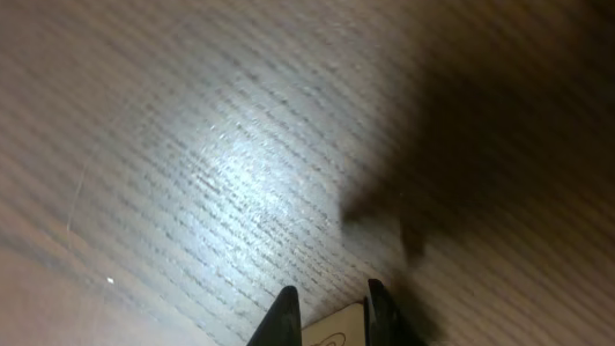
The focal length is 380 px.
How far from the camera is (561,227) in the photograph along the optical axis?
10.0cm

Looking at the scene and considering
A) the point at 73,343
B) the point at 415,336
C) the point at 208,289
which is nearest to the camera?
the point at 415,336

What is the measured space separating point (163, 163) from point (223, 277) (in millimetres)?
43

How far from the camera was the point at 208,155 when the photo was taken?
4.51 inches

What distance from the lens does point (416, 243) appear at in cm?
11.1

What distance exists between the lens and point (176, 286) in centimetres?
13.5

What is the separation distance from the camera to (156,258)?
132mm

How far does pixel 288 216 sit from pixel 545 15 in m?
0.085

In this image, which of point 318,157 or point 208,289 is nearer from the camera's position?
point 318,157

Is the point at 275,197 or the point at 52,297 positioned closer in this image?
the point at 275,197

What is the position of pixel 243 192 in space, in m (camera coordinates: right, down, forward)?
(-0.020, 0.006, 0.117)

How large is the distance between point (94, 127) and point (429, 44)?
10.2 centimetres

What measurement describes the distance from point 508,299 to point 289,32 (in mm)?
101

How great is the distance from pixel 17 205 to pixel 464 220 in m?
0.152

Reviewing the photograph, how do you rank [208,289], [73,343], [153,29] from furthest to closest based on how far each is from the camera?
[73,343], [208,289], [153,29]

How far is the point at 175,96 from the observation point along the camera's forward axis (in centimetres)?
11.0

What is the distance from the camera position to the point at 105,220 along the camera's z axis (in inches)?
5.16

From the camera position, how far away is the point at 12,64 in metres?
0.117

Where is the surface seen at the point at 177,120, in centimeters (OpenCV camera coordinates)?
(-3.8, -1.5, 11.3)

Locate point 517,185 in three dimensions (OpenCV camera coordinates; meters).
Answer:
(0.057, 0.003, 0.099)

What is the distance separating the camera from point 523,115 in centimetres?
9.3

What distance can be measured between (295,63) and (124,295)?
0.108 meters

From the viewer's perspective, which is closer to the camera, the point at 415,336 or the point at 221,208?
the point at 415,336
